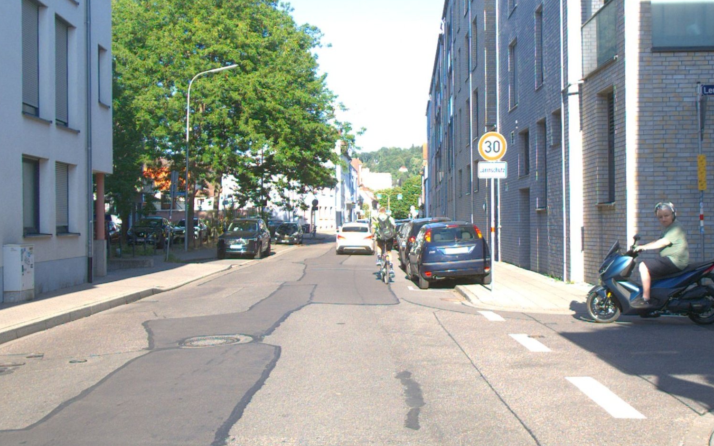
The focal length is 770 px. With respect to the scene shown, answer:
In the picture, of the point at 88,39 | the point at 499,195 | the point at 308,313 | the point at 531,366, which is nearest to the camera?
the point at 531,366

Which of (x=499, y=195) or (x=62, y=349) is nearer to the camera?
(x=62, y=349)

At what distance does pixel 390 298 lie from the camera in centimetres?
1494

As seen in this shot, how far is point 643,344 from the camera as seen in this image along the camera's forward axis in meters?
9.03

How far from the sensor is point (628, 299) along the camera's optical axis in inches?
436

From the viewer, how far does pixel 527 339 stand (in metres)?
9.42

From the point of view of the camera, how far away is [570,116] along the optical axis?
1724cm

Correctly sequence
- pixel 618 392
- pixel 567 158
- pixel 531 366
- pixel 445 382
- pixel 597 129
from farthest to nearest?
pixel 567 158 > pixel 597 129 > pixel 531 366 > pixel 445 382 > pixel 618 392

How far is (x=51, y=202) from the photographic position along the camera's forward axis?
16.7 meters

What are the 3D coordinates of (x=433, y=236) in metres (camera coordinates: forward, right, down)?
(16.36, 1.63, 0.26)

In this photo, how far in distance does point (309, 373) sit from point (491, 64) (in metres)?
24.0

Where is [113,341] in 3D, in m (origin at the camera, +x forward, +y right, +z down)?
(9.35, -2.95, 1.37)

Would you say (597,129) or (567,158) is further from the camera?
(567,158)

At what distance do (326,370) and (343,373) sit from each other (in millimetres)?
183

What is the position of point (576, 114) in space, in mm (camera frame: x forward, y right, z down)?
(17239, 4956, -2344)

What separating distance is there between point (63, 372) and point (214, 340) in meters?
1.99

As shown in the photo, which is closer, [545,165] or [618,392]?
[618,392]

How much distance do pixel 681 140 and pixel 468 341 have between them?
24.4ft

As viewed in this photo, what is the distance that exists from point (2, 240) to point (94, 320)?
3.57 meters

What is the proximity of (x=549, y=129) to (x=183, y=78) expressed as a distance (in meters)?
24.7

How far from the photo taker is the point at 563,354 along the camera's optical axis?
27.5 feet

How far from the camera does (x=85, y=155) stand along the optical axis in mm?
18855

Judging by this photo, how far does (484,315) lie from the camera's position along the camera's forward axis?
12.0 m
